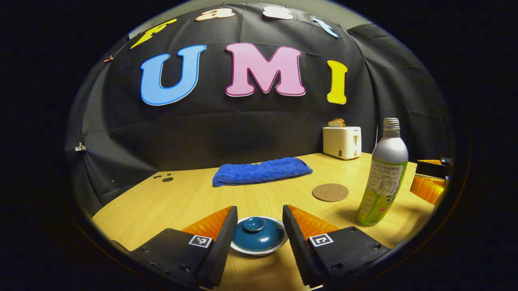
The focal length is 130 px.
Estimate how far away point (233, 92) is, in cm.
48.3
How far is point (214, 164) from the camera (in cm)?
59.0
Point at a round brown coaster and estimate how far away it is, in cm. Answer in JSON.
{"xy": [330, 192], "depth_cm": 27.0}
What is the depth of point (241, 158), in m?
0.604
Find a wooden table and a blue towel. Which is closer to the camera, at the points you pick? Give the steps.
Wooden table: pixel (182, 202), depth ≈ 28.9 cm
Blue towel: pixel (261, 171), depth ≈ 47.2 cm
Compare the depths: 28.9 < 47.2
Answer: wooden table
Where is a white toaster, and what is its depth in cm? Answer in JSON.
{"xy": [342, 142], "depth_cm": 49.1}
